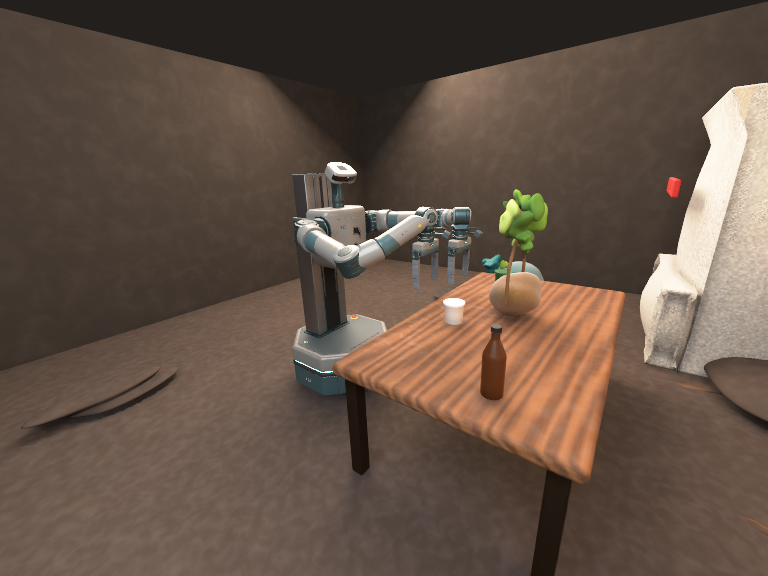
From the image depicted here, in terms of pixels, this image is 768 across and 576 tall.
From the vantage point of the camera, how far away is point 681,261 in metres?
2.05

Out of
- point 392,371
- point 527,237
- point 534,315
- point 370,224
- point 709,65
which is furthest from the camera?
point 709,65

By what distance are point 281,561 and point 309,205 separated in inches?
56.51

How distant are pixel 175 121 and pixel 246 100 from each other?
28.76 inches

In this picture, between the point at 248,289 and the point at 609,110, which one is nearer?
the point at 609,110

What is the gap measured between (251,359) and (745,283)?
2.79 meters

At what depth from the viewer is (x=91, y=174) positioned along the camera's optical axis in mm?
2370

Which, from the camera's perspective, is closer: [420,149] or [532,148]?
[532,148]

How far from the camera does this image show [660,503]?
115.2cm

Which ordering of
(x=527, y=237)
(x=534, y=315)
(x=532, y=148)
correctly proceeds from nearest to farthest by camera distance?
(x=527, y=237), (x=534, y=315), (x=532, y=148)

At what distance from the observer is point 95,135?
235.3 cm

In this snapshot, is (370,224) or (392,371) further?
(370,224)

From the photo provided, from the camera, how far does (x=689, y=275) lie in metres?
1.90

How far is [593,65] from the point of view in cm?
283.4

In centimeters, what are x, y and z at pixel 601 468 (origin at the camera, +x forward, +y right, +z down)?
(129.6, 85.7, 71.1)

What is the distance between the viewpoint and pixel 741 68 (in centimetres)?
235.2

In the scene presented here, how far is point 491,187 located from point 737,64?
1917 millimetres

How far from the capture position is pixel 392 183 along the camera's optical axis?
4.39 m

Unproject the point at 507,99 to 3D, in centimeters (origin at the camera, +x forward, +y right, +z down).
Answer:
(330.1, 124.0, -189.2)

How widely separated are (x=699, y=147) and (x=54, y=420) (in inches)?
178.75

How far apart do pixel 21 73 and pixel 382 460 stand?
10.196 feet

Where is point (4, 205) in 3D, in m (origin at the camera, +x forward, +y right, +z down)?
(2.070, -2.389, -0.519)

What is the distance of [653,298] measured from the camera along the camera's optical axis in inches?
79.80
